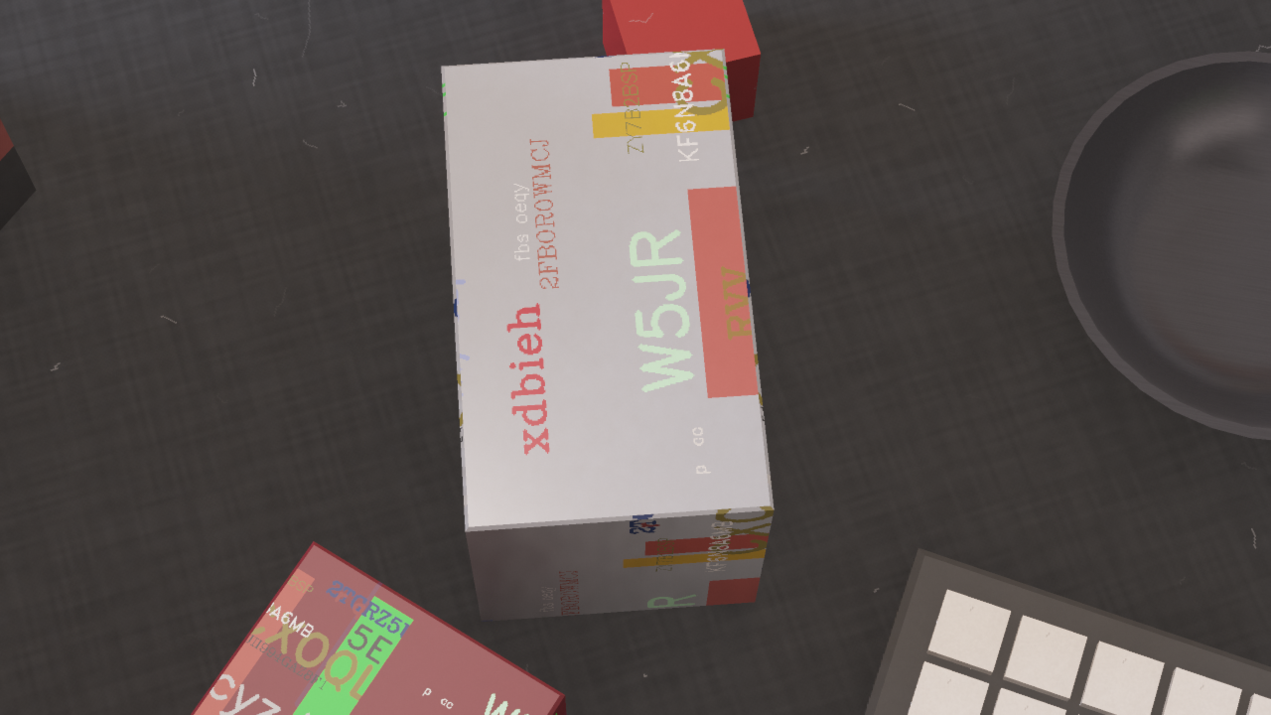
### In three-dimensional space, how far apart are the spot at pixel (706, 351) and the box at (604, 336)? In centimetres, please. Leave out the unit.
2.3

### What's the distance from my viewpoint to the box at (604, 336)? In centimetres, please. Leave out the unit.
51.5

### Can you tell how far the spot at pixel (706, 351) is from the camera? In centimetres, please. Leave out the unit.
51.4

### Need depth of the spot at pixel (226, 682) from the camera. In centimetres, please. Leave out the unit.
46.0

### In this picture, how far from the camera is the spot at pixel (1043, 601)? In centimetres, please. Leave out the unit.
55.1

